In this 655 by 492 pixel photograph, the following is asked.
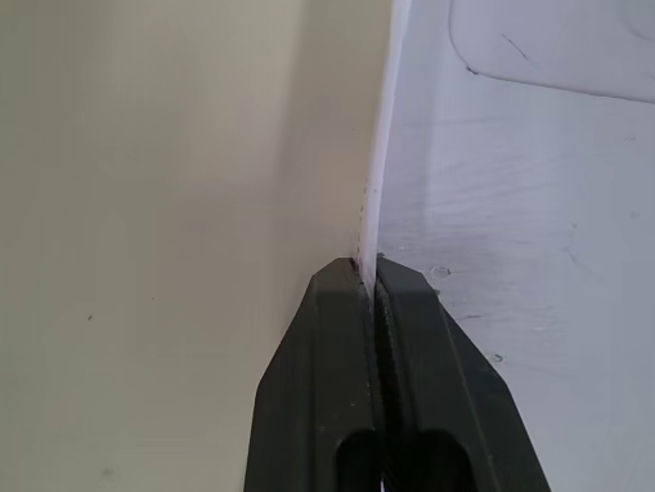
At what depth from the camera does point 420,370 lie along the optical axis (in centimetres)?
6.5

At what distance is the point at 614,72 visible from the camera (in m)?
0.11

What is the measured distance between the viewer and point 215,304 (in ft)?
0.34

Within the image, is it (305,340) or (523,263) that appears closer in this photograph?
(305,340)

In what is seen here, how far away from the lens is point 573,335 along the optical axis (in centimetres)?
10.7

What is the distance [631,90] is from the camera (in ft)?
0.36

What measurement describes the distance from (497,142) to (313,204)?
0.04 m

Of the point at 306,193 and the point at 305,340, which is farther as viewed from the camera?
the point at 306,193

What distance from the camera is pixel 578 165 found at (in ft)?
0.35

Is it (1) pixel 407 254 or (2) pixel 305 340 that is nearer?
(2) pixel 305 340

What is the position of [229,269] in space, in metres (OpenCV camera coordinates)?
(-0.020, 0.005, 0.105)

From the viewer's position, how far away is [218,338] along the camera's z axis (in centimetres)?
10.5

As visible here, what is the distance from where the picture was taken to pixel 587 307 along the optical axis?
0.351 ft

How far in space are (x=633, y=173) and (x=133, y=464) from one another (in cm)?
12.1

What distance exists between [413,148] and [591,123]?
0.04 meters

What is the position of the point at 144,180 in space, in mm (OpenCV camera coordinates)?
(-39, -14, 106)

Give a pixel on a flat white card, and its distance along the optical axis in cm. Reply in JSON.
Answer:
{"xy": [592, 9], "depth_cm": 10.8}
